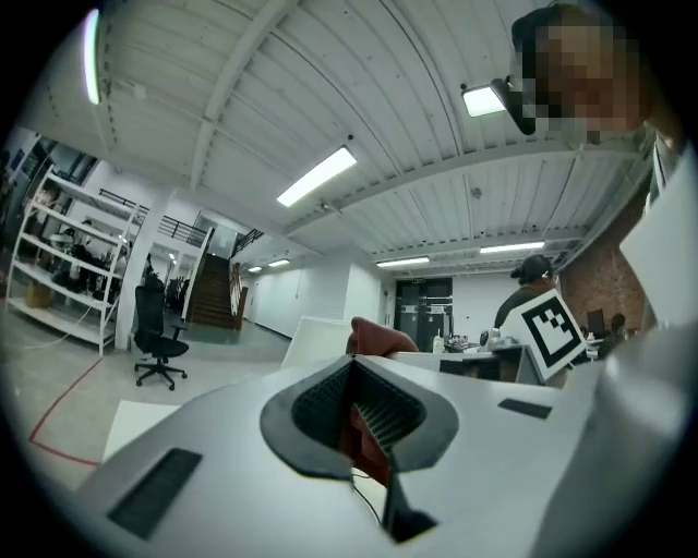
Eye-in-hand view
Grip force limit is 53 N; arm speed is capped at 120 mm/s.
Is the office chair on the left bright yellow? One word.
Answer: No
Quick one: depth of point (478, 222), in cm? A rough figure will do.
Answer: 233 centimeters
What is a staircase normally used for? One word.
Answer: Climbing
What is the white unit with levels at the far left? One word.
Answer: Shelf
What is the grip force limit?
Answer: The grip force limit is 53 N.
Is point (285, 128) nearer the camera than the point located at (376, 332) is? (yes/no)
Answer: no
